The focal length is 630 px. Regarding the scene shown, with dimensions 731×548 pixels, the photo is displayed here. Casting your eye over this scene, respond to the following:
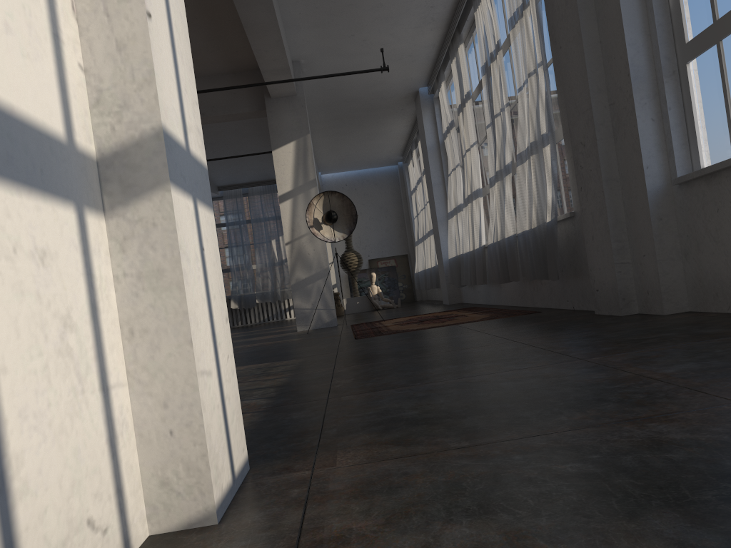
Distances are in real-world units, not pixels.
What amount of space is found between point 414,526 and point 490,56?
7015 mm

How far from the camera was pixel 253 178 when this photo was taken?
1730 cm

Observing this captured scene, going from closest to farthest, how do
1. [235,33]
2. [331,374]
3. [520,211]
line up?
[331,374] < [520,211] < [235,33]

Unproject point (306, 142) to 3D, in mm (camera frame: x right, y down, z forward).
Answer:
(-1271, -2153, 9352)

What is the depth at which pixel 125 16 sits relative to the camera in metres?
1.26

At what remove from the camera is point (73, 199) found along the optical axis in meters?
1.11

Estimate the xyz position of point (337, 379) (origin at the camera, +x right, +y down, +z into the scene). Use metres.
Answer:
(-0.28, 0.47, 3.20)

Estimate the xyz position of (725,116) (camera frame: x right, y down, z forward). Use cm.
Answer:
(194, -100, 367)

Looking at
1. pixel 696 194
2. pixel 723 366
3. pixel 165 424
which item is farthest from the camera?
pixel 696 194

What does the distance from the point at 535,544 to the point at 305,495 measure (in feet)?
1.88

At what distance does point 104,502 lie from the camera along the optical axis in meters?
1.07

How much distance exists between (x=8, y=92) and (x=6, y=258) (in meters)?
0.26

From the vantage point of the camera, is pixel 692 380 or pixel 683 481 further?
pixel 692 380

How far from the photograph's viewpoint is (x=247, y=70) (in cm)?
947

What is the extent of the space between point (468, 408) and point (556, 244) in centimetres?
369

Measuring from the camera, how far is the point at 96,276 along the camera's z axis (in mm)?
1167

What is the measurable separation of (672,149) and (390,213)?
1448 centimetres

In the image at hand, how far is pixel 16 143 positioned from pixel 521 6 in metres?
6.04

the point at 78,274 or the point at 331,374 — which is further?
the point at 331,374

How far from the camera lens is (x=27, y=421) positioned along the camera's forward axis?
2.82 feet

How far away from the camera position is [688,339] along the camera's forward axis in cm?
288

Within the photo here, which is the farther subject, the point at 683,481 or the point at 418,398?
the point at 418,398

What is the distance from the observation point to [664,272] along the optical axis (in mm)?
4135
